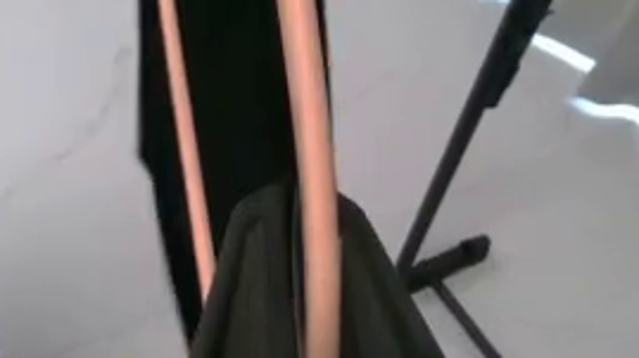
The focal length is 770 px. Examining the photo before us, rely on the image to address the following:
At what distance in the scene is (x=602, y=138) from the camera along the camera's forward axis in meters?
1.552

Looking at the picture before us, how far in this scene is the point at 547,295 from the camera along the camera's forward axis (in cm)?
133.1

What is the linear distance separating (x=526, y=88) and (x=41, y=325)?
1.035 metres

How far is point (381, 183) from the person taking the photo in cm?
142.5

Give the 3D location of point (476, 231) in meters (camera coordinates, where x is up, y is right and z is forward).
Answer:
(-0.092, 0.269, 1.388)

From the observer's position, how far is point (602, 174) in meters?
1.501

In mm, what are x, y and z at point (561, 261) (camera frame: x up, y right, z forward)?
(-144, 410, 1374)

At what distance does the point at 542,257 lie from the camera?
137.6 centimetres

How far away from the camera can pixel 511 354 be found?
125.5 cm

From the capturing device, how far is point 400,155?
1.469 meters

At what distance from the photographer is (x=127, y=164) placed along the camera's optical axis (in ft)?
4.446

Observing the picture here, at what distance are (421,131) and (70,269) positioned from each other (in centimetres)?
70.3

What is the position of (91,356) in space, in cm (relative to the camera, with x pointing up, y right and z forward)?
(-27.0, -34.7, 113.2)

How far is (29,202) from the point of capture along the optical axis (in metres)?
1.279

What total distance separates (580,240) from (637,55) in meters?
0.359

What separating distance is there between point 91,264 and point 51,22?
0.579m
